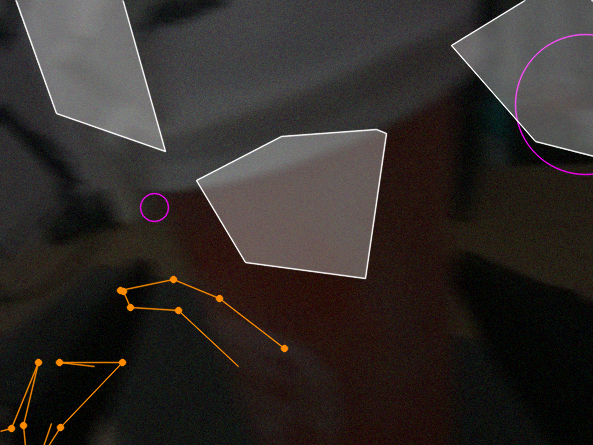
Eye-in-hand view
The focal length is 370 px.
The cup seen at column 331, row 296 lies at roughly 0.081 metres from the camera.
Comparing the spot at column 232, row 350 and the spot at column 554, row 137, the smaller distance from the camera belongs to the spot at column 232, row 350.
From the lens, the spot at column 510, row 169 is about 0.465 metres away.
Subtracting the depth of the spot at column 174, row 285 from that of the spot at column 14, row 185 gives 0.520 metres.
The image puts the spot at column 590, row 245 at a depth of 0.330 metres.
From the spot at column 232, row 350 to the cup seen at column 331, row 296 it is 0.033 metres.
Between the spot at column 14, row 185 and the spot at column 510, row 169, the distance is 1.132 metres.
